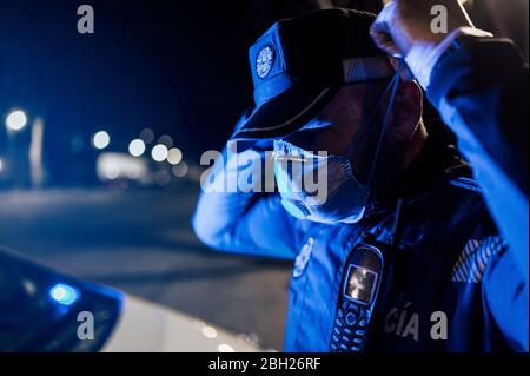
Tell me how far into the scene the mask ear loop at (x=385, y=121) sits, measured from the camera.
[A] 110.3 in [B] 14.6 in [C] 28.6 in [D] 56.2 in
=> C
To pick up the mask ear loop at (x=385, y=121), how wide is it across?
=> 0.2 in
Quick one: the face mask at (x=325, y=178) or the shoulder patch at (x=476, y=258), which is farther out from the camera?
[A] the shoulder patch [B] the face mask
=> B
Check the length of the face mask at (x=325, y=178).
[A] 5.4 in [B] 12.3 in [C] 8.2 in
=> C
Using depth, how far is the mask ear loop at (x=385, y=121) from the shoulder patch at (x=476, y=258)?
[A] 3.8 in [B] 7.2 in
=> B
